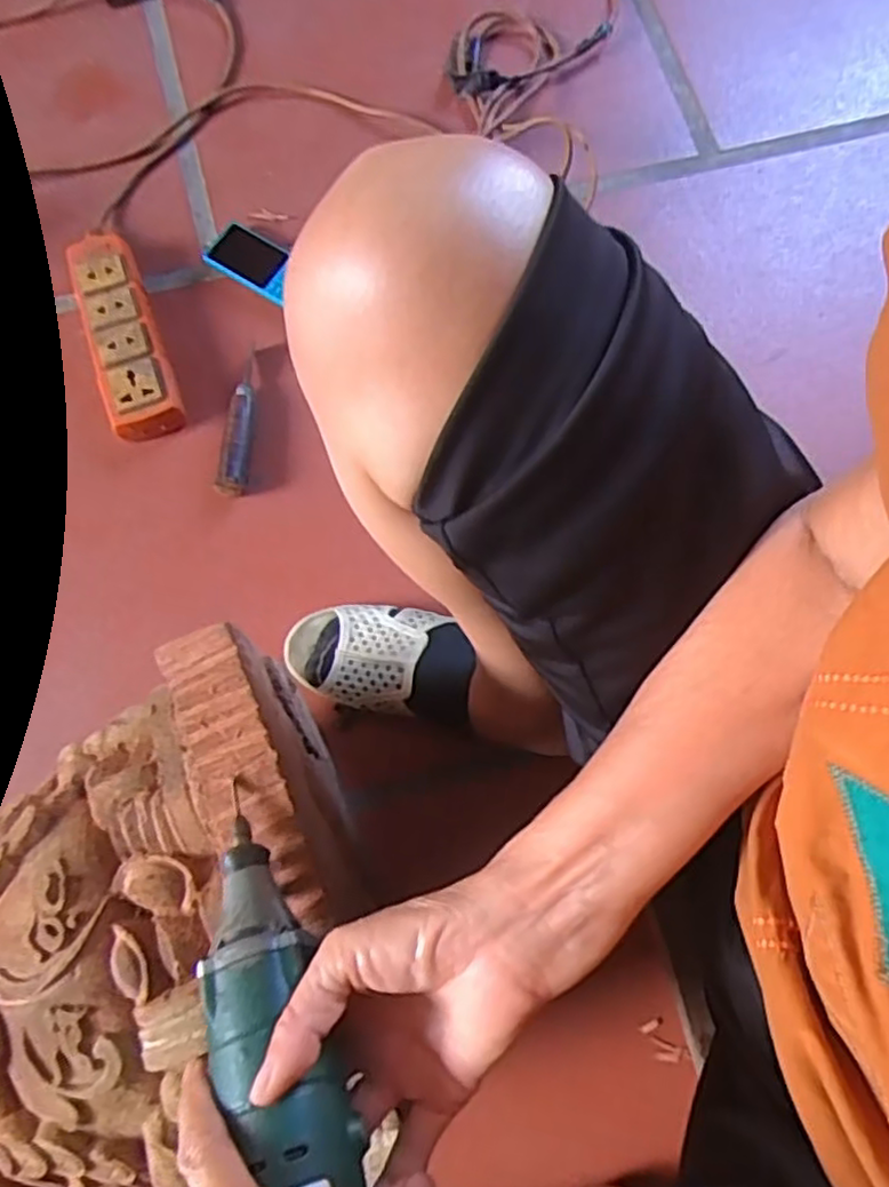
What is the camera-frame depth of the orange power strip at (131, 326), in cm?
68.6
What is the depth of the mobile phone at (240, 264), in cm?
72.3
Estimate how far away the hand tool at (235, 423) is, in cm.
67.6
